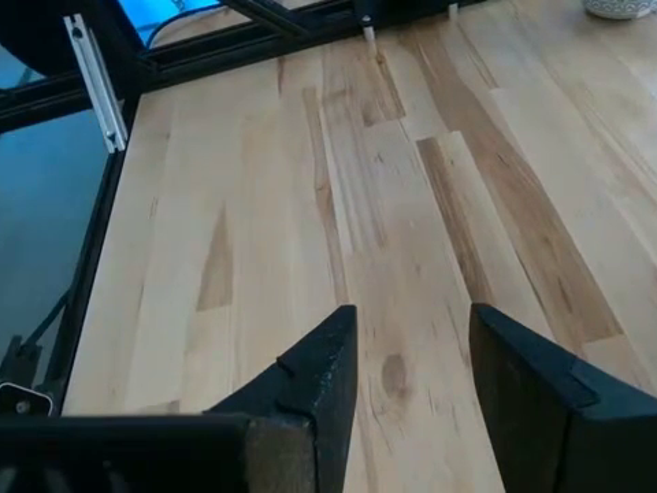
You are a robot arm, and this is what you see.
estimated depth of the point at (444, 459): 25.8 cm
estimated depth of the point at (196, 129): 52.4 cm
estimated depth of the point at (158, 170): 49.6 cm
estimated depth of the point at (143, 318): 38.1 cm
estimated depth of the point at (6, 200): 53.0 cm
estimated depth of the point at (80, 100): 61.1 cm
